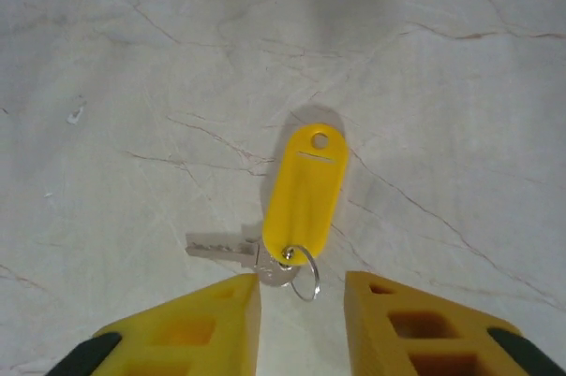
Prompt: The small silver key at pixel (223,248) — how far ahead of the fingertips along the approach axis?
Response: Approximately 3.5 cm.

Prompt: In order to align with the small silver key at pixel (223,248), should the arm translate left or right?
Response: I'd say left.

